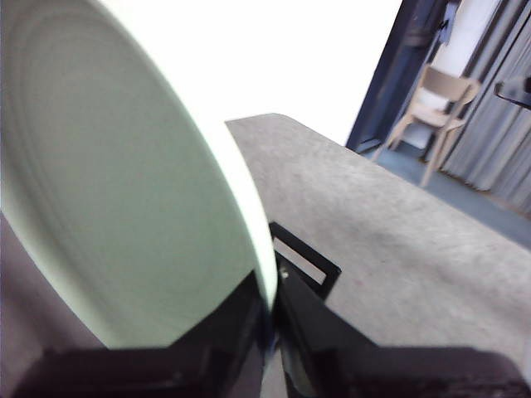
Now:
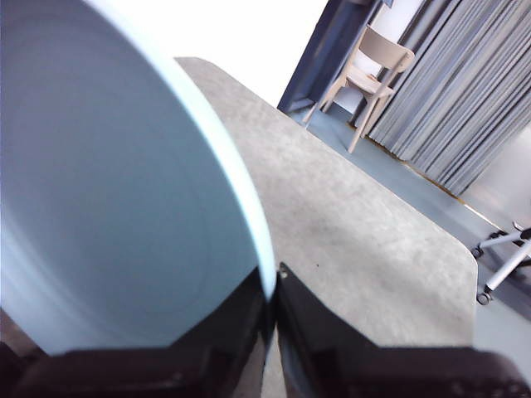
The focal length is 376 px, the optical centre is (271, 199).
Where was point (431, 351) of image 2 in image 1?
on the gripper
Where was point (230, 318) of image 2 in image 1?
on the gripper
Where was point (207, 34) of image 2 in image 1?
[281, 93]
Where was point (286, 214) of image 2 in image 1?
[354, 224]
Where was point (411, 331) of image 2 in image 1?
[469, 313]
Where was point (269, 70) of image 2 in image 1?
[334, 116]
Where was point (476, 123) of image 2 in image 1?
out of view
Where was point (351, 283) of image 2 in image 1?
[412, 275]
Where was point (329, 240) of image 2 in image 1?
[392, 244]
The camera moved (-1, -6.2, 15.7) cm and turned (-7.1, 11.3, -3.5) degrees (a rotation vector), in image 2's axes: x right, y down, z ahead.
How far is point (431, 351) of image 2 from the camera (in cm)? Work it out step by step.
In image 1: it moves with the camera, so can't triangulate
Estimated depth ≈ 5.7 cm
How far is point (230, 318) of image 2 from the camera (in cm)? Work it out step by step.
In image 1: it moves with the camera, so can't triangulate
Estimated depth ≈ 9.2 cm
